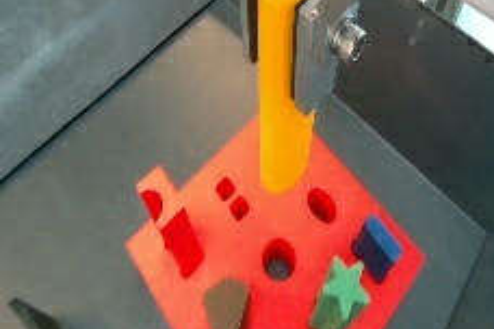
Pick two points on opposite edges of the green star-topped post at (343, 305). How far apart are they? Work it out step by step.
Real size ~ 3.5 cm
Edges: (318, 296), (361, 312)
Apparent size = sqrt((361 - 318)**2 + (312 - 296)**2) = 46 px
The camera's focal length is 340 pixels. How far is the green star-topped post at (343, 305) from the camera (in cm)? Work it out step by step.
Distance from the camera = focal length * real size / apparent size = 340 * 3.5 / 46 = 25.9 cm
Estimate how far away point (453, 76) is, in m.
0.393
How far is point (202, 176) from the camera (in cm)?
39.9
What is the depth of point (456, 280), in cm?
40.5
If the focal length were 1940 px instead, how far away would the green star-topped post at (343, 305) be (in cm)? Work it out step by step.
Distance from the camera = focal length * real size / apparent size = 1940 * 3.5 / 46 = 147.6 cm
